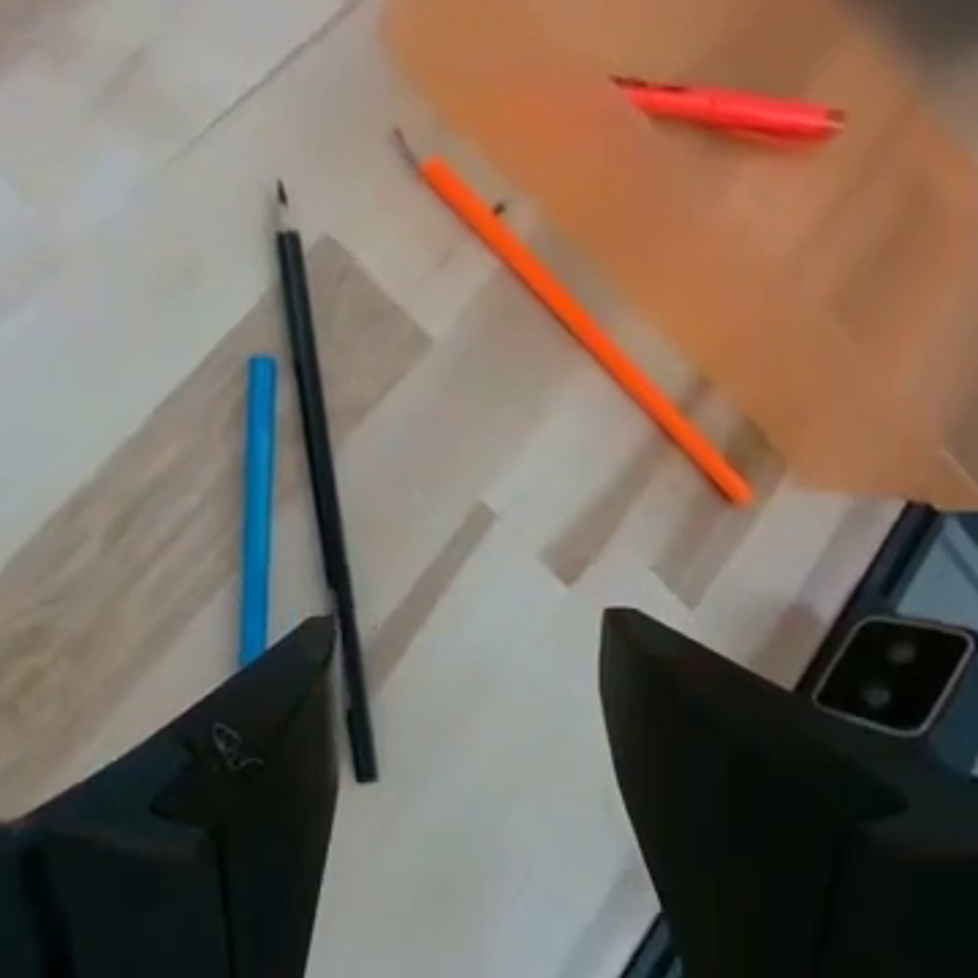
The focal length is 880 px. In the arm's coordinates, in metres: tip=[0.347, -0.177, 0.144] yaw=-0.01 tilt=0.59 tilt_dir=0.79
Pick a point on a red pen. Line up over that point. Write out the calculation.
Red pen: pixel (734, 110)
Where the gripper would land: (200, 597)
Error right in the image ≈ 0.181 m
Error up in the image ≈ 0.166 m
Image right, in the arm's axes = (cos(yaw), sin(yaw)) = (cos(-0.01), sin(-0.01)) = (1.000, -0.010)
Image up, in the arm's axes = (-sin(yaw), cos(yaw)) = (0.010, 1.000)
Move = error right × image right + error up × image up = 0.181 × (1.000, -0.010) + 0.166 × (0.010, 1.000) = (0.183, 0.164) m
New position = tip + move = (0.347, -0.177) + (0.183, 0.164) = (0.530, -0.013) m
Distance to move = √(0.183² + 0.164²) = 0.246 m
Lined up before the move (within 0.02 m)? 0.246 ≥ 0.02, so no
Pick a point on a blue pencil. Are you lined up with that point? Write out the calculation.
Blue pencil: pixel (256, 509)
Where the gripper would land: (200, 597)
Error right in the image ≈ 0.014 m
Error up in the image ≈ 0.024 m
Image right, in the arm's axes = (cos(yaw), sin(yaw)) = (cos(-0.01), sin(-0.01)) = (1.000, -0.010)
Image up, in the arm's axes = (-sin(yaw), cos(yaw)) = (0.010, 1.000)
Move = error right × image right + error up × image up = 0.014 × (1.000, -0.010) + 0.024 × (0.010, 1.000) = (0.014, 0.024) m
New position = tip + move = (0.347, -0.177) + (0.014, 0.024) = (0.361, -0.153) m
Distance to move = √(0.014² + 0.024²) = 0.028 m
Lined up (within 0.02 m)? 0.028 ≥ 0.02, so no
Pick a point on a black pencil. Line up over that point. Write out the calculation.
Black pencil: pixel (327, 514)
Where the gripper would land: (200, 597)
Error right in the image ≈ 0.035 m
Error up in the image ≈ 0.023 m
Image right, in the arm's axes = (cos(yaw), sin(yaw)) = (cos(-0.01), sin(-0.01)) = (1.000, -0.010)
Image up, in the arm's axes = (-sin(yaw), cos(yaw)) = (0.010, 1.000)
Move = error right × image right + error up × image up = 0.035 × (1.000, -0.010) + 0.023 × (0.010, 1.000) = (0.035, 0.023) m
New position = tip + move = (0.347, -0.177) + (0.035, 0.023) = (0.382, -0.154) m
Distance to move = √(0.035² + 0.023²) = 0.042 m
Lined up before the move (within 0.02 m)? 0.042 ≥ 0.02, so no
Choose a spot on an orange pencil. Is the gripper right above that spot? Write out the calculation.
Orange pencil: pixel (580, 324)
Where the gripper would land: (200, 597)
Error right in the image ≈ 0.120 m
Error up in the image ≈ 0.086 m
Image right, in the arm's axes = (cos(yaw), sin(yaw)) = (cos(-0.01), sin(-0.01)) = (1.000, -0.010)
Image up, in the arm's axes = (-sin(yaw), cos(yaw)) = (0.010, 1.000)
Move = error right × image right + error up × image up = 0.120 × (1.000, -0.010) + 0.086 × (0.010, 1.000) = (0.121, 0.085) m
New position = tip + move = (0.347, -0.177) + (0.121, 0.085) = (0.468, -0.092) m
Distance to move = √(0.121² + 0.085²) = 0.148 m
Lined up (within 0.02 m)? 0.148 ≥ 0.02, so no
